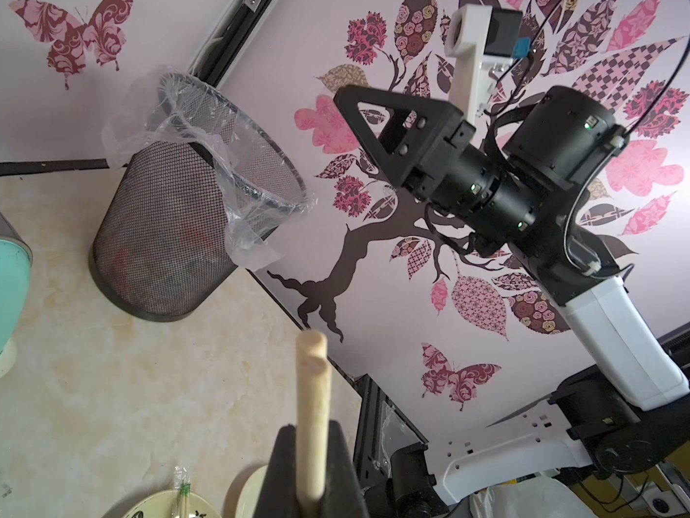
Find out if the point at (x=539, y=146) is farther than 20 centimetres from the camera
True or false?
True
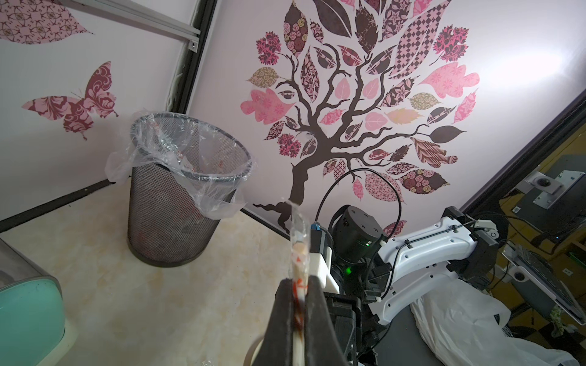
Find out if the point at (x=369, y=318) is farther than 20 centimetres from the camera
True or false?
True
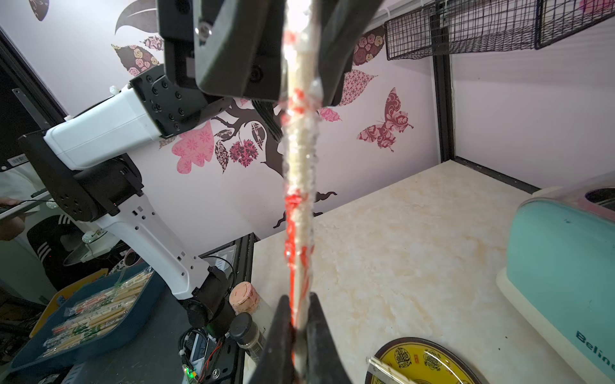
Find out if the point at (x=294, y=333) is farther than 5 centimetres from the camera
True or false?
True
